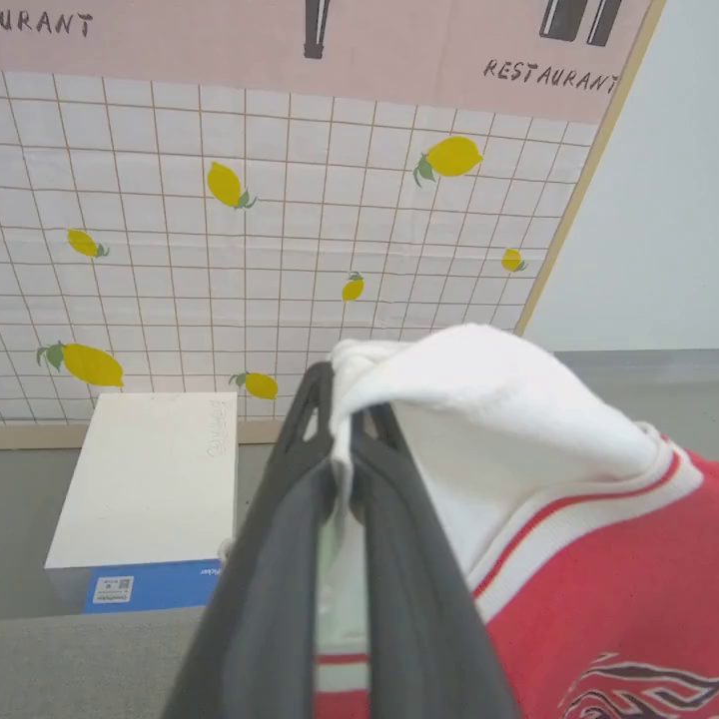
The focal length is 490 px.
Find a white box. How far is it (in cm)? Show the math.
Pixel: (146, 490)
Edges: (64, 503), (236, 503)
Size in pixels = 236 - 64 = 172 px
True size ≈ 22.9 cm
Depth = focal length × true size / size in pixels = 490 × 22.9 / 172 = 65.2 cm
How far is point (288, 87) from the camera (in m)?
0.54
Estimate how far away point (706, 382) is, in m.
1.23
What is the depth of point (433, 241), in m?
0.69
